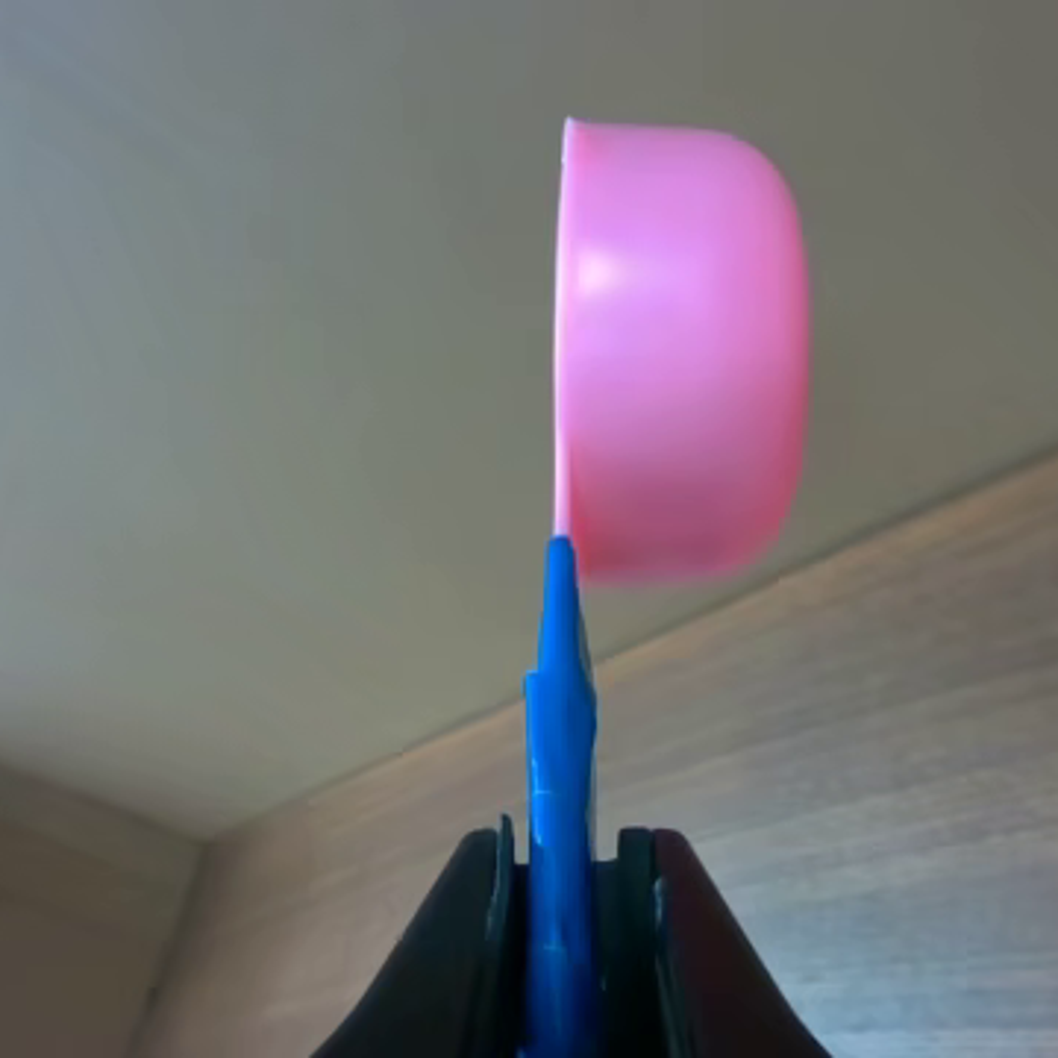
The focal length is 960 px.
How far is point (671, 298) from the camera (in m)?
0.13
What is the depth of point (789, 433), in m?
0.14
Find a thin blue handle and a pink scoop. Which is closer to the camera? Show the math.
Thin blue handle: at (562, 739), depth ≈ 8.6 cm
Pink scoop: at (680, 342), depth ≈ 12.9 cm
Depths: 8.6 < 12.9
Closer to the camera: thin blue handle
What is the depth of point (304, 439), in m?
0.49
